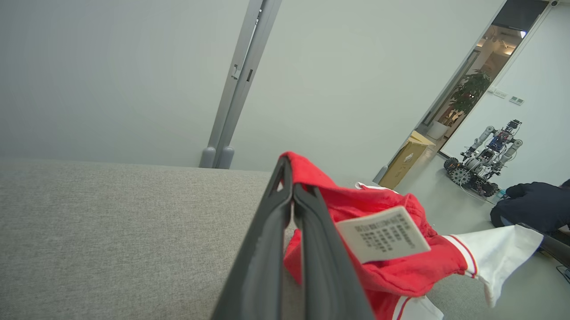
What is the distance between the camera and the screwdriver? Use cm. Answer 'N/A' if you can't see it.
N/A
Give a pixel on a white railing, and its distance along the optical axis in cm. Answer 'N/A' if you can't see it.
N/A
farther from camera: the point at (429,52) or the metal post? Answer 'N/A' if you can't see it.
The point at (429,52)
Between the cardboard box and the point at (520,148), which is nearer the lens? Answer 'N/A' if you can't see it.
The cardboard box
